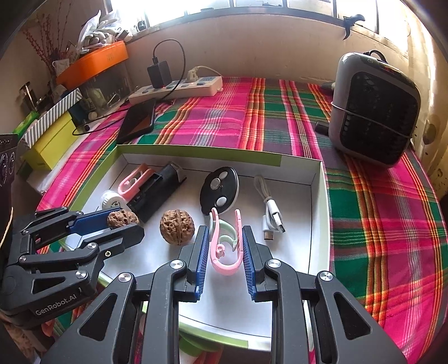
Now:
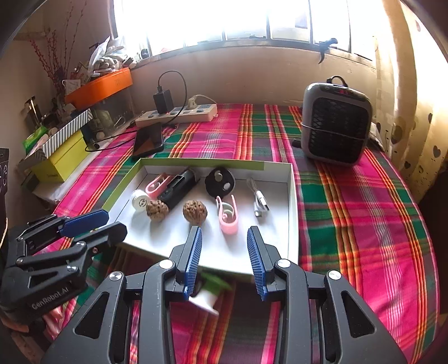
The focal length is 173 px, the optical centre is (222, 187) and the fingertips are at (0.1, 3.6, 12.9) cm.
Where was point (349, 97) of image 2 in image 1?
[396, 77]
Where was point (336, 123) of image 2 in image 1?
[378, 110]
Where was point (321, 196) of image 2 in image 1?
[353, 209]
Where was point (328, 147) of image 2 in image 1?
[364, 139]
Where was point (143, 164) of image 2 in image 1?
[121, 152]
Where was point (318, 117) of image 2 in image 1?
[357, 98]
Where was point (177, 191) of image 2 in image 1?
[152, 196]
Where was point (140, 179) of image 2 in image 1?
[119, 170]
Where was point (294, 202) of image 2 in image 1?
[324, 221]
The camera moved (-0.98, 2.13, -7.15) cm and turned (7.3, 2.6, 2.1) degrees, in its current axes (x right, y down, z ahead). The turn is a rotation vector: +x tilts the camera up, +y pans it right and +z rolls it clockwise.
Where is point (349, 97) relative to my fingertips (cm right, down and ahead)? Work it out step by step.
Match in image 1: (396, 77)
Lens distortion: too large to triangulate
Estimated depth ≈ 16.4 cm
Right of the camera ≈ 17.5 cm
Down from the camera ≈ -12.5 cm
From the fingertips = (right, down, depth) - fingertips = (17.5, -12.5, 16.4) - (0.1, 3.6, 12.9) = (17.4, -16.1, 3.5) cm
Is that point where the fingertips would close? no
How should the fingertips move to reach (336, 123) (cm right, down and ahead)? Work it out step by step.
Match in image 1: (378, 110)
Lens distortion: too large to triangulate
Estimated depth ≈ 19.7 cm
Right of the camera ≈ 16.5 cm
Down from the camera ≈ -9.2 cm
From the fingertips = (right, down, depth) - fingertips = (16.5, -9.2, 19.7) - (0.1, 3.6, 12.9) = (16.4, -12.8, 6.8) cm
Is that point where the fingertips would close? no
